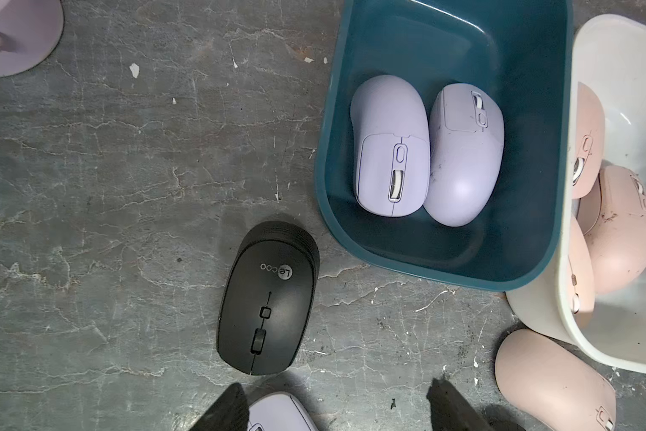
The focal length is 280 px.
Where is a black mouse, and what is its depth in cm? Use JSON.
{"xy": [274, 272], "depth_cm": 18.5}
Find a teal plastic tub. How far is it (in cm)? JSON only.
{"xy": [499, 46], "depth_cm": 26.1}
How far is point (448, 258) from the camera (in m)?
0.23
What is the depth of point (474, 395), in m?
0.23
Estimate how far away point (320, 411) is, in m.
0.21
